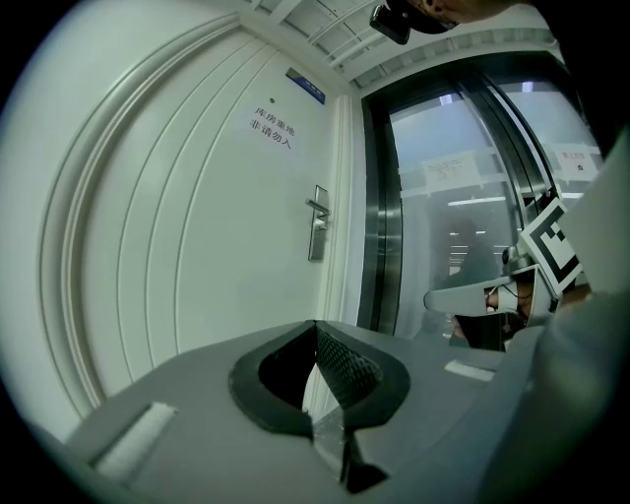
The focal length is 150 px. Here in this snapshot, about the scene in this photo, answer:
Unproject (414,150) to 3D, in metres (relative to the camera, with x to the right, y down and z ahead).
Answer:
(0.674, -0.683, 0.782)

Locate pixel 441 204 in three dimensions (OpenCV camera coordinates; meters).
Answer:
(0.694, -0.256, 0.655)

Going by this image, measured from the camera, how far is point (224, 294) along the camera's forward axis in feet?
1.206

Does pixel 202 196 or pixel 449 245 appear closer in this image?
pixel 202 196

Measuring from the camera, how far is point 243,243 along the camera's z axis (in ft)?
1.351

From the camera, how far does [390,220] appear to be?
0.851 metres

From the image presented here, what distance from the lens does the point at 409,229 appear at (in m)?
0.773

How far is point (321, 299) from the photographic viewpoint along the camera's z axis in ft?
2.002

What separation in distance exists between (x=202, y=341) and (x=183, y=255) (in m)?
0.237

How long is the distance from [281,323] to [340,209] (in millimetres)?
540

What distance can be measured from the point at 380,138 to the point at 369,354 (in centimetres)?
134.7

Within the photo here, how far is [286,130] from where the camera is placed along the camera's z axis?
1.689ft

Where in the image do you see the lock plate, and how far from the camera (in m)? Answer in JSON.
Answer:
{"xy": [318, 223], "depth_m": 0.613}

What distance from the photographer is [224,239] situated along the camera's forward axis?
0.375 meters

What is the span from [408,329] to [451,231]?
0.566 metres

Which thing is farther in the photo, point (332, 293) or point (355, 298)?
point (355, 298)

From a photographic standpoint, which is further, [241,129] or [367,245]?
[367,245]

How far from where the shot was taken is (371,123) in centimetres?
92.2
